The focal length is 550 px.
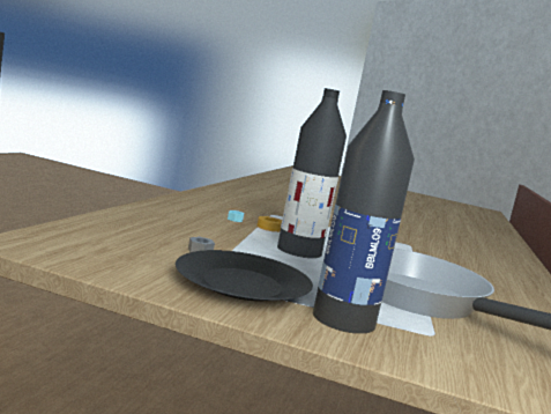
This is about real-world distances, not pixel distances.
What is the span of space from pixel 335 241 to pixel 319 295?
0.080 meters

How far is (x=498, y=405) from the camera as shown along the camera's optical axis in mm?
594

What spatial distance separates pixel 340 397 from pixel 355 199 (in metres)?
1.872

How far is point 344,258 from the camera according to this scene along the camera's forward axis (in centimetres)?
69.9

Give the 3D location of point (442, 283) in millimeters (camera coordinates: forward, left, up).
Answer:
(988, -302, -138)

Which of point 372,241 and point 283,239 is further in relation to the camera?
point 283,239

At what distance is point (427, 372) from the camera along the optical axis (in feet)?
2.101

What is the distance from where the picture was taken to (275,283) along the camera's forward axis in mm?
833

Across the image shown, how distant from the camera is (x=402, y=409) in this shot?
2.352 m

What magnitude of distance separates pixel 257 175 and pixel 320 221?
3.182ft

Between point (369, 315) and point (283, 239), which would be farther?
point (283, 239)

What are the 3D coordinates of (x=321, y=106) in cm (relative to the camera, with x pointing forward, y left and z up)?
(99.2, -8.4, 18.2)

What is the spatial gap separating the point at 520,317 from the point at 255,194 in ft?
3.019

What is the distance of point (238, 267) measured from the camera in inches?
34.35

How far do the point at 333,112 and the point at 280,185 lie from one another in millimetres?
846

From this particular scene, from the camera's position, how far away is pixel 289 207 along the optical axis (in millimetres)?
1019

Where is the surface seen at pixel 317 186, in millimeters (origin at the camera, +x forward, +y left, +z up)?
(992, -75, 37)

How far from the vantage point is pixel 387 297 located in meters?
0.841

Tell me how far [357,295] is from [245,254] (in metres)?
0.256

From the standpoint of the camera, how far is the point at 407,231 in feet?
4.768
